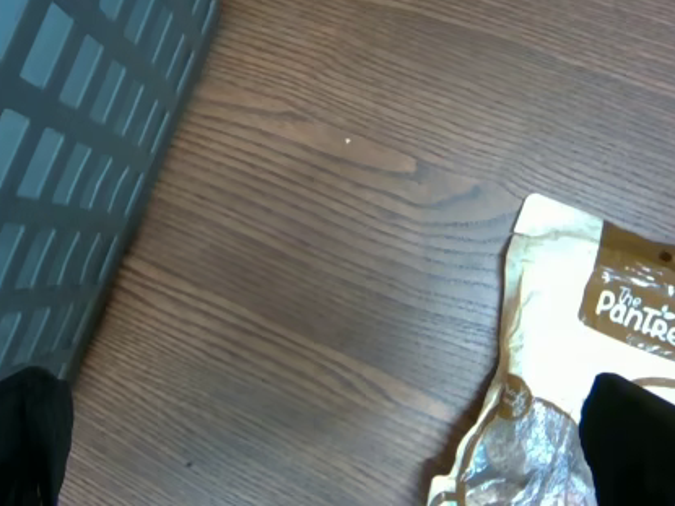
### Before approaching the grey lattice basket at column 0, row 36, how far must I move horizontally and vertically to be lined up?
Left: 8.9 cm and up: 5.2 cm

### Please say distance from gripper finger tip until the tan Pantree snack pouch at column 633, row 308.
~24.5 cm

### how far ahead along the gripper direction is the grey lattice basket at column 0, row 36
~8.6 cm

